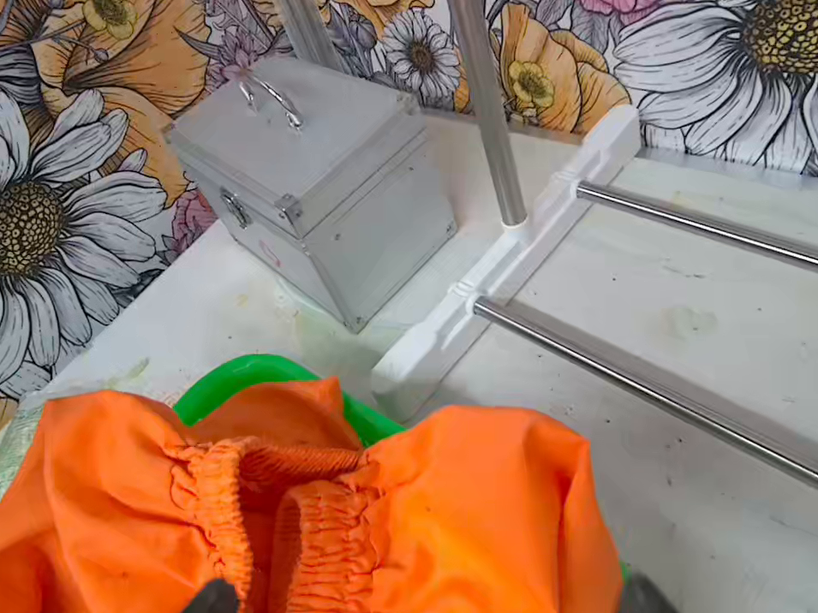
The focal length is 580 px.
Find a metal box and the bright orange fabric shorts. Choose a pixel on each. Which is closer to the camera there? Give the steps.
Metal box: at (300, 148), depth ≈ 51.0 cm
Bright orange fabric shorts: at (420, 568), depth ≈ 28.2 cm
Depths: 28.2 < 51.0
Answer: bright orange fabric shorts
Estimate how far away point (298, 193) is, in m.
0.47
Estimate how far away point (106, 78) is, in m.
0.66
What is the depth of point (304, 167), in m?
0.49
